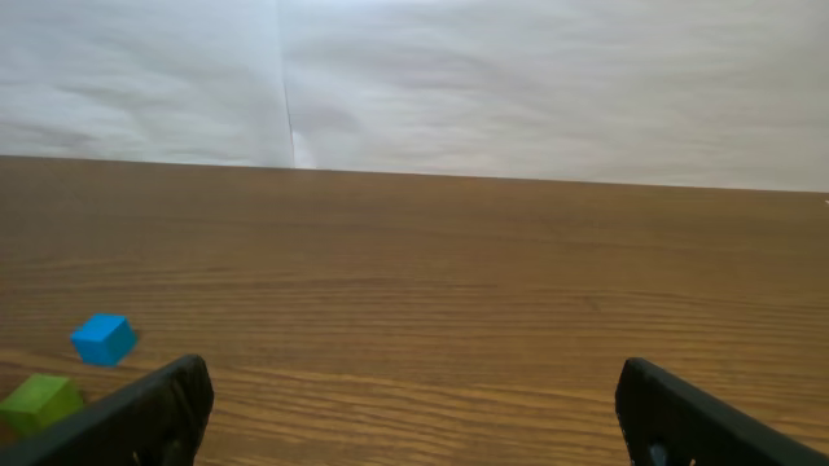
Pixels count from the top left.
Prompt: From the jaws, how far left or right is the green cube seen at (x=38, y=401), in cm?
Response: 23.2 left

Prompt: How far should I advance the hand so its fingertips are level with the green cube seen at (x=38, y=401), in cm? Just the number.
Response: 10.2

